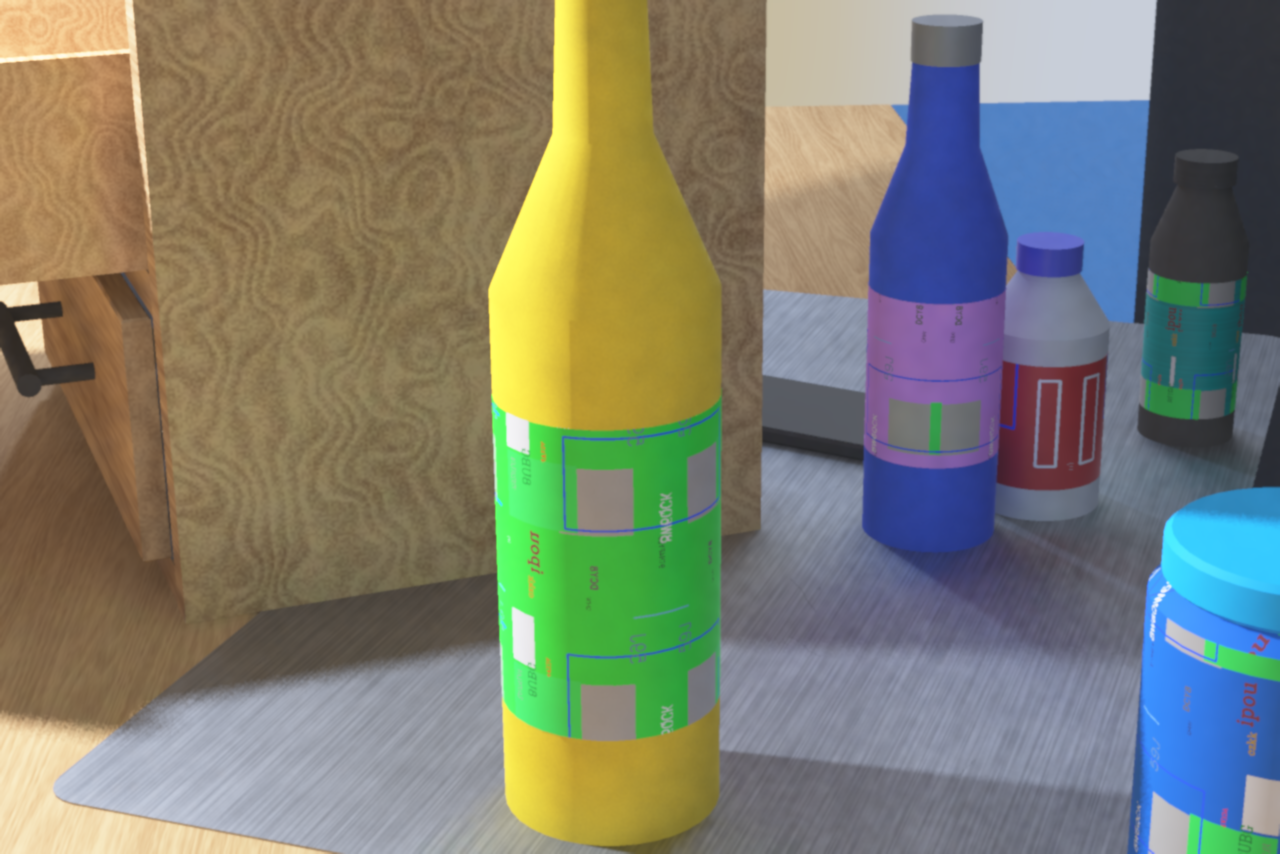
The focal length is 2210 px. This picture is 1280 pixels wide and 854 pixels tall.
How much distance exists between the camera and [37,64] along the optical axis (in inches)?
33.64

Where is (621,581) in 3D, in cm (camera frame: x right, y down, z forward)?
(-0.6, 5.0, 71.7)

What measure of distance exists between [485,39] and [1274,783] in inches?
17.21

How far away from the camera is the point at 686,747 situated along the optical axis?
74.8 cm

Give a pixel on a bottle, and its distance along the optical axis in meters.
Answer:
(1051,384), 0.994 meters

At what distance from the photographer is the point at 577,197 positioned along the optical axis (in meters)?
0.690

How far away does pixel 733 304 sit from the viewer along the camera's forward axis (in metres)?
0.969

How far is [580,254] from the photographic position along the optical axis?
0.689 metres

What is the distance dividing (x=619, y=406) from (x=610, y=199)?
6.5cm

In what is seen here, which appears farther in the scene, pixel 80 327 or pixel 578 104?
pixel 80 327

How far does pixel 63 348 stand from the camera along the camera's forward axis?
3.650ft

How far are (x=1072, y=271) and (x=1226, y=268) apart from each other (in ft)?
0.403

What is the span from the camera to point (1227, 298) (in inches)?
42.57

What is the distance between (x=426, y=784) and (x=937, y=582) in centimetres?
26.8

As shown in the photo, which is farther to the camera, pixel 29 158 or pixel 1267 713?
pixel 29 158

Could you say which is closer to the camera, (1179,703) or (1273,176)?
(1179,703)

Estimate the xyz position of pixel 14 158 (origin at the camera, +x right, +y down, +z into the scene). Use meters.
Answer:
(-0.244, -0.105, 0.862)

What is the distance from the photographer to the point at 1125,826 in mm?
759
